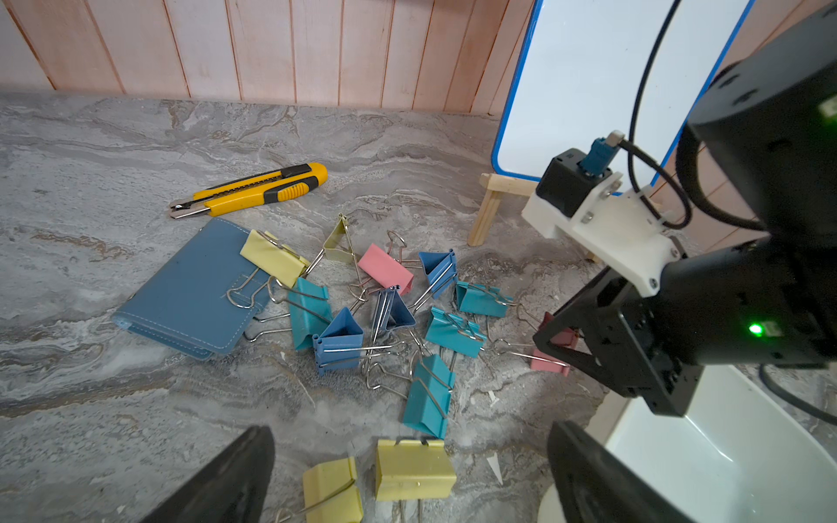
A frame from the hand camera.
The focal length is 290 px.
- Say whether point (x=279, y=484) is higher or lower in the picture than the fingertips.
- lower
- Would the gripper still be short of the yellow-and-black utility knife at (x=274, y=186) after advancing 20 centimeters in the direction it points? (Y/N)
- Y
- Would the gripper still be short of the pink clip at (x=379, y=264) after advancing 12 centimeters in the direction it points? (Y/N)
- Y
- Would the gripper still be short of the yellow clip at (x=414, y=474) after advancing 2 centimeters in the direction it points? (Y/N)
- Y
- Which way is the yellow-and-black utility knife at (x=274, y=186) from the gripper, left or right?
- left
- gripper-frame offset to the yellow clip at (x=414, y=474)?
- 0.2 centimeters to the right, 11.0 centimeters down, 5.0 centimeters forward
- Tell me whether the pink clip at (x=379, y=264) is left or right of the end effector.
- left
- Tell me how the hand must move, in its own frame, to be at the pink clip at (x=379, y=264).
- 2.9 centimeters to the left, 3.3 centimeters down, 18.3 centimeters forward
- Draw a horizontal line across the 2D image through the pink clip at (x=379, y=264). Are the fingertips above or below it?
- below
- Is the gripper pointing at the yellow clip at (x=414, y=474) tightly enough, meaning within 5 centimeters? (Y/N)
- N
